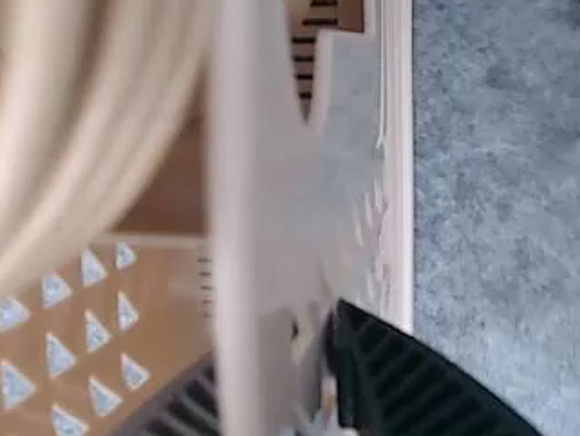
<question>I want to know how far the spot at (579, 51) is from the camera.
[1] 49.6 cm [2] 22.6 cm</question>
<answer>2</answer>
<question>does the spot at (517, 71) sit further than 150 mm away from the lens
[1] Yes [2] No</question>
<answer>1</answer>
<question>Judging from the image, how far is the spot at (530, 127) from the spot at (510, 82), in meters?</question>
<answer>0.015 m</answer>
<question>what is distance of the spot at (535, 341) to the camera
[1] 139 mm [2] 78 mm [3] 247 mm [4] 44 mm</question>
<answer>3</answer>
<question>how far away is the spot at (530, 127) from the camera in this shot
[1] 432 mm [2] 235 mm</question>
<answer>2</answer>
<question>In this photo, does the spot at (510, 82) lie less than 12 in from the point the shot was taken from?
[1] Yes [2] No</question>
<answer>1</answer>
